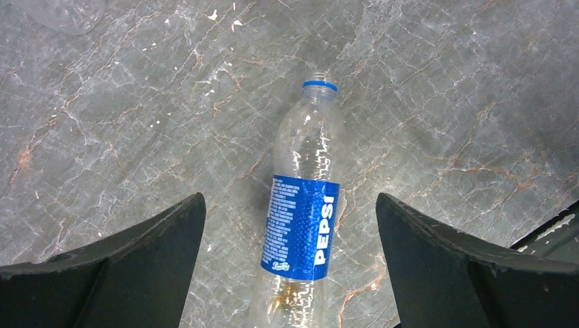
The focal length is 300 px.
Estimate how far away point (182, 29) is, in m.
0.288
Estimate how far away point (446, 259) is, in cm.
8.3
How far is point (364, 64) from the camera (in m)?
0.288
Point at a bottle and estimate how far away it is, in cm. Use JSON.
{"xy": [290, 297], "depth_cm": 23.0}
